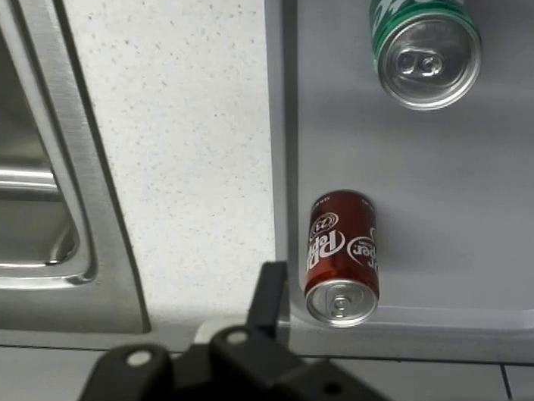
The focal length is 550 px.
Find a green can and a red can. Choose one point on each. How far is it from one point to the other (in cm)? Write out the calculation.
Green can: pixel (423, 35), depth ≈ 27.7 cm
Red can: pixel (341, 246), depth ≈ 41.8 cm
Difference in the image plane ≈ 12.0 cm
Depth difference = 41.8 − 27.7 = 14.1 cm
Distance = √(difference in the image plane² + depth difference²) = √(12.0² + 14.1²) = 18.5 cm
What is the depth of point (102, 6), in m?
0.37
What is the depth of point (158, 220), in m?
0.50
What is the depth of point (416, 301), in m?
0.57
